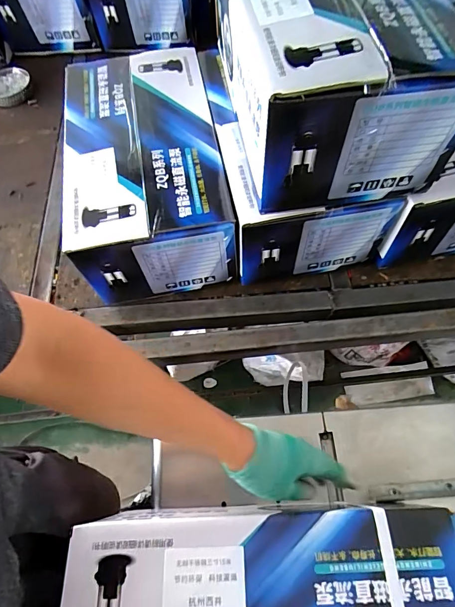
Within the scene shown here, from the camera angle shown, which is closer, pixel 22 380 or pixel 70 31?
pixel 22 380

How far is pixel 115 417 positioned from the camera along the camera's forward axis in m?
0.39

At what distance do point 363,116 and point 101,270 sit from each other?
0.39 metres

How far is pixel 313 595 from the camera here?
371 mm

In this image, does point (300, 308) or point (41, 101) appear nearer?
point (300, 308)

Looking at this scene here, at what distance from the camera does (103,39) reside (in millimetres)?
889

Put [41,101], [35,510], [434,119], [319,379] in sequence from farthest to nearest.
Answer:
[319,379] → [41,101] → [35,510] → [434,119]

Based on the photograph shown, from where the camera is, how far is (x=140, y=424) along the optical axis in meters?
0.41

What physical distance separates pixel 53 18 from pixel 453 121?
0.87 meters

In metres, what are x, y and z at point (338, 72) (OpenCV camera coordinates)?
(0.107, -0.223, 0.360)

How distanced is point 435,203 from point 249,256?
27.2 centimetres

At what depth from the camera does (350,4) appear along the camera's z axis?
41.4cm

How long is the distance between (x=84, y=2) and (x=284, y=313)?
0.79m

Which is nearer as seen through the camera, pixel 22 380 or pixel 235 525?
pixel 22 380

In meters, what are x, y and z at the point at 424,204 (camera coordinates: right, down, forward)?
(0.274, -0.137, 0.521)

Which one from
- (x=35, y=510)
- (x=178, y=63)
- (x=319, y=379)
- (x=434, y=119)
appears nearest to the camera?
(x=434, y=119)

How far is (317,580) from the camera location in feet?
1.23

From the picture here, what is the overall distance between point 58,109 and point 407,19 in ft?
2.31

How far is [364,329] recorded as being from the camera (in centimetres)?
61.7

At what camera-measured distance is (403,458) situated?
0.57 meters

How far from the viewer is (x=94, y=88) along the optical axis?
2.016 feet

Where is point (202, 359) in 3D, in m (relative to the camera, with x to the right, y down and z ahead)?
(-0.042, 0.093, 0.648)

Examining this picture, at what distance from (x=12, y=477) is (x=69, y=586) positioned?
0.556 feet
